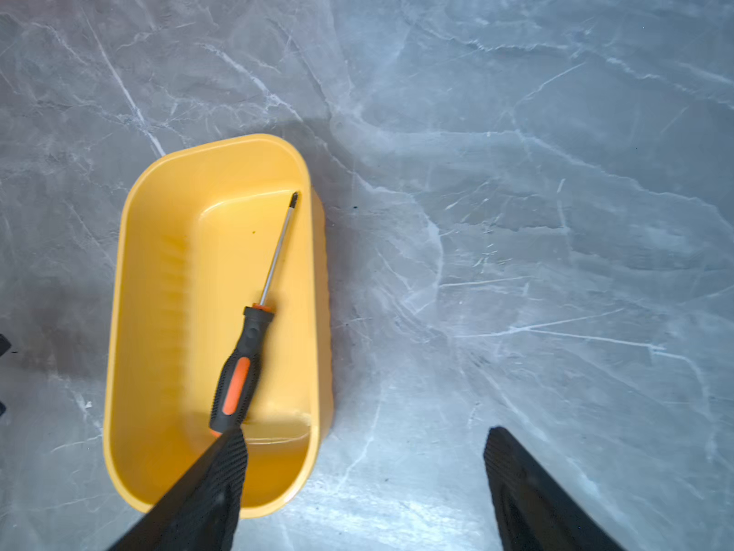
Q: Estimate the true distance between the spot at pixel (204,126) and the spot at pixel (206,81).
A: about 54mm
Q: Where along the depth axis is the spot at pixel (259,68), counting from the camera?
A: about 329mm
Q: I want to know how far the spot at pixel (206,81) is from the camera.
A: about 344mm
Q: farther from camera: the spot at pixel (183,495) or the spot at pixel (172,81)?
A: the spot at pixel (172,81)
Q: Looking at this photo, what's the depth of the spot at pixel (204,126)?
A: about 334mm
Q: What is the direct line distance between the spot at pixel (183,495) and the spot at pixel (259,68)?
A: about 372mm
